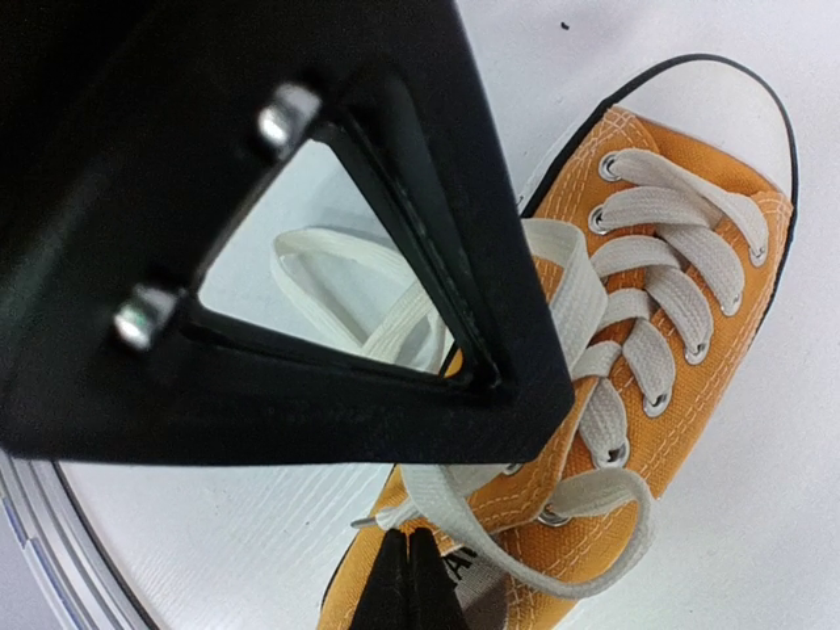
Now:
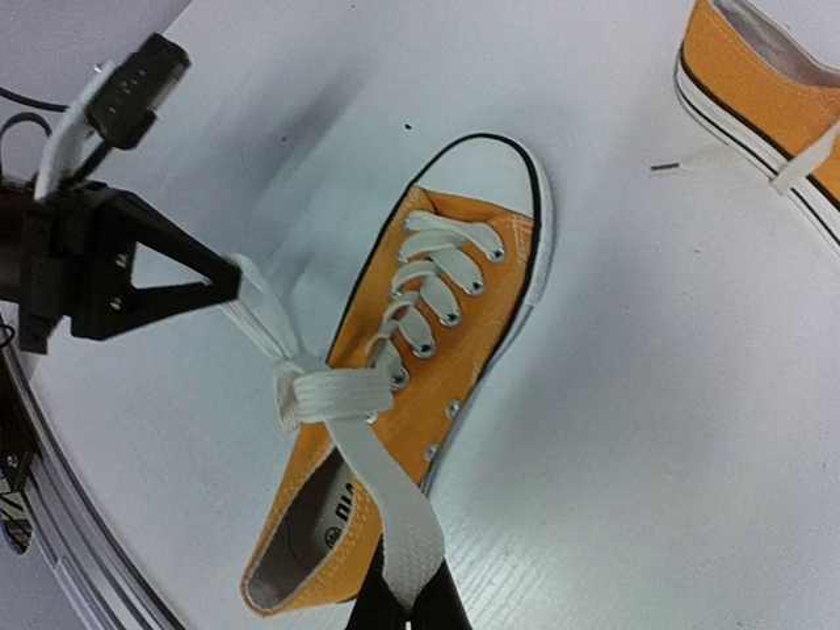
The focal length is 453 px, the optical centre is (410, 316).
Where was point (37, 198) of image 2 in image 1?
moved
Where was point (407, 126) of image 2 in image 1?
[563, 25]
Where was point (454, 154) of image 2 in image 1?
[683, 75]
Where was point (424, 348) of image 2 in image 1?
[658, 400]
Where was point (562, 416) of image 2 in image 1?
[747, 480]
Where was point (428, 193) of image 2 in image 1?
[647, 125]
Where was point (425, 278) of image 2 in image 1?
[663, 272]
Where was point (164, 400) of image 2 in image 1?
hidden
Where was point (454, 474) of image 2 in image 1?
hidden
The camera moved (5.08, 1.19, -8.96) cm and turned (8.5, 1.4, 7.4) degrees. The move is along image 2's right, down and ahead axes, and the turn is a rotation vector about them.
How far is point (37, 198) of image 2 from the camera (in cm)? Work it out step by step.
Match in image 1: it moved, so can't triangulate
Depth ≈ 14.8 cm
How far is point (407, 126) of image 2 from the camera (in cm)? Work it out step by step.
Match in image 1: (563, 25)
Lens distortion: too large to triangulate
Depth ≈ 27.5 cm
